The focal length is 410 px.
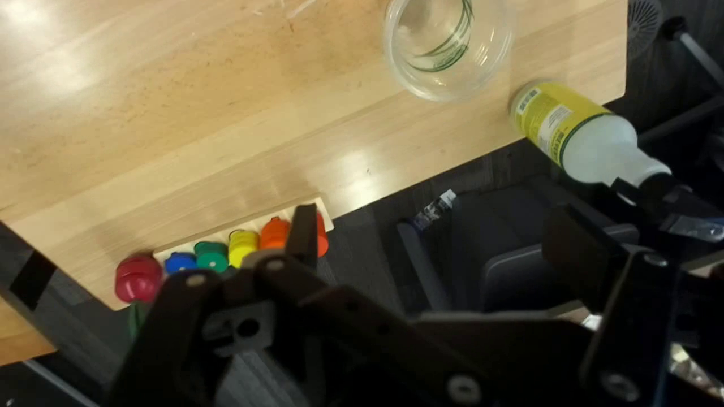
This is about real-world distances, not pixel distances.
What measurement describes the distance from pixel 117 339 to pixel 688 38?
226.2cm

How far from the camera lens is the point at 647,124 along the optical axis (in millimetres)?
1478

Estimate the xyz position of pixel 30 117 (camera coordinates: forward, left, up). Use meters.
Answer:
(0.395, 0.316, 0.084)

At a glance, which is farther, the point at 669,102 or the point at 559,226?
the point at 669,102

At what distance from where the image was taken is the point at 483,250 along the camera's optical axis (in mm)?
1182

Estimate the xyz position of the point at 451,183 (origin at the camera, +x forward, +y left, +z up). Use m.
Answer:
(1.412, -0.302, 0.074)

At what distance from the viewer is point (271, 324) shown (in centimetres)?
11.3

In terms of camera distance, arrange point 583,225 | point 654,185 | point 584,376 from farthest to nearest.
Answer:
point 654,185, point 583,225, point 584,376

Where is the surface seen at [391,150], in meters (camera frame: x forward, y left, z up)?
(0.474, -0.032, 0.062)

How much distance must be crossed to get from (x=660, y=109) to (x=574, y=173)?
4.617 ft

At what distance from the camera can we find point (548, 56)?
0.447 meters

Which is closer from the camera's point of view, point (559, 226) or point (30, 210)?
point (559, 226)

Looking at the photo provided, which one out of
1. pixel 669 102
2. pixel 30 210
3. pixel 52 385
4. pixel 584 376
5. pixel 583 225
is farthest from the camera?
pixel 52 385

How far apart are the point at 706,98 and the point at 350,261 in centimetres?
138.4

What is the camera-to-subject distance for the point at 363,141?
1.519 ft

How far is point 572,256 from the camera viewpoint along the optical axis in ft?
0.464

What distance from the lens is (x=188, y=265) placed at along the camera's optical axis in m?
0.494

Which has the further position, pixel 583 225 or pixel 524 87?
pixel 524 87

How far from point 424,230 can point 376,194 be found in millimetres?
999

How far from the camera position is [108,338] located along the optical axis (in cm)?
161.3

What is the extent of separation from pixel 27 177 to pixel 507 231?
44.96 inches

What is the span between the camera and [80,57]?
376 mm

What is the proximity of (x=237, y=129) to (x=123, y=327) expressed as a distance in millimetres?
1510
